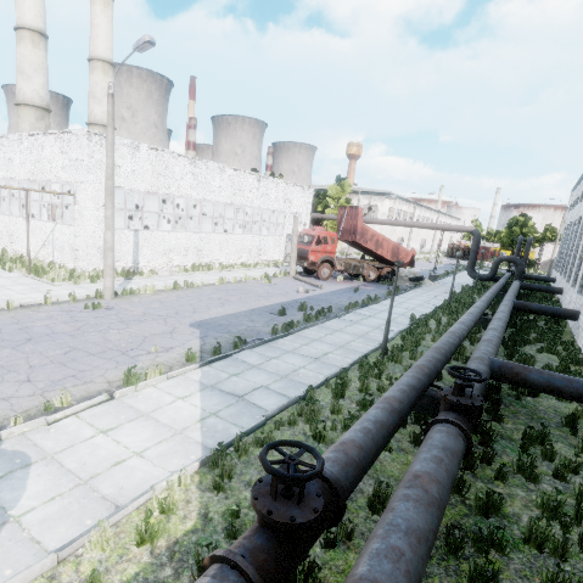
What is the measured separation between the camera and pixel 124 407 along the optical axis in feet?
26.5

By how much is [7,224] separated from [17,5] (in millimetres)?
21759

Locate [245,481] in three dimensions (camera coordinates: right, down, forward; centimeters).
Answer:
(-78, 315, 628)

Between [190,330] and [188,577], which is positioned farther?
[190,330]

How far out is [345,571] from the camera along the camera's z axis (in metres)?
4.87

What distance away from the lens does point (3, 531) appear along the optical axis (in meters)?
4.64

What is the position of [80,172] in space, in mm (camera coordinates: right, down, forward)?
(-11692, -6570, 20960)

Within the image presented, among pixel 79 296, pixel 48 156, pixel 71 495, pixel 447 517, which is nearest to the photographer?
pixel 71 495

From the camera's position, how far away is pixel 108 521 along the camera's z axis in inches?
185

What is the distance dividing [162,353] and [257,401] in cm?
394

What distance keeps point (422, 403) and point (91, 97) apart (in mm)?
44906

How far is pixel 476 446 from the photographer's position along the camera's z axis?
8.47 metres

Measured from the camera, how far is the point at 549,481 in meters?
7.54

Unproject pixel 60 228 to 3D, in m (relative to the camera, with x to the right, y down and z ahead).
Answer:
(-13.95, -3.79, 22.57)

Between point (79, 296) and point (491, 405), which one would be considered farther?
point (79, 296)

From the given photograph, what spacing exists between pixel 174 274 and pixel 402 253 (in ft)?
60.9

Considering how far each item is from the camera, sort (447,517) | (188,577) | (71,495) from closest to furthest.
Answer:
(188,577) < (71,495) < (447,517)

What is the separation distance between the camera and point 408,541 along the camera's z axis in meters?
3.87

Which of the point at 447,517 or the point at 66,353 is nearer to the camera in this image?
the point at 447,517

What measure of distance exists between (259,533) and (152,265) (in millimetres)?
24261

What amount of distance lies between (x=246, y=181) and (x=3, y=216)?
59.6ft

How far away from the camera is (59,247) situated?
900 inches

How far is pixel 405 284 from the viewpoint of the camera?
33629mm
